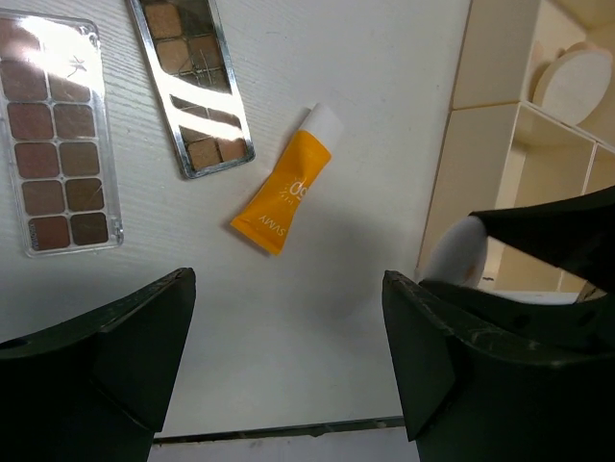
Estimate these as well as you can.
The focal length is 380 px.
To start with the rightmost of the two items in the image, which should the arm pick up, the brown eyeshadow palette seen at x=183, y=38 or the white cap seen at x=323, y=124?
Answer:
the white cap
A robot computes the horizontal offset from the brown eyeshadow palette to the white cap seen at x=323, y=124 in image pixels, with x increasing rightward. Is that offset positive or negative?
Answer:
positive
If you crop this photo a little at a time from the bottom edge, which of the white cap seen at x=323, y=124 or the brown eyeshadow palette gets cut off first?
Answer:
the white cap
